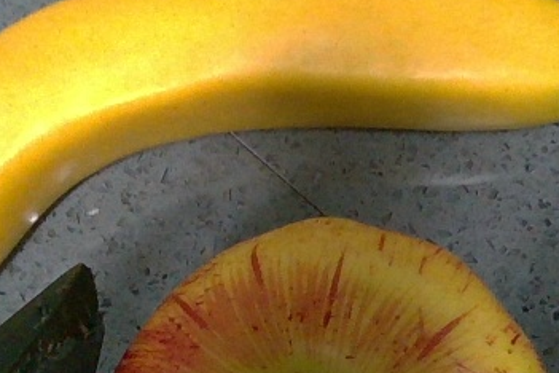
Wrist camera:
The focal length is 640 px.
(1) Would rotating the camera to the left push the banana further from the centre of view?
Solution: no
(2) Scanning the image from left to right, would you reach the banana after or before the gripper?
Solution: before
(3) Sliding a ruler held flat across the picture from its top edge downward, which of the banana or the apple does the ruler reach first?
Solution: the banana
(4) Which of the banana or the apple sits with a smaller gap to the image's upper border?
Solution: the banana
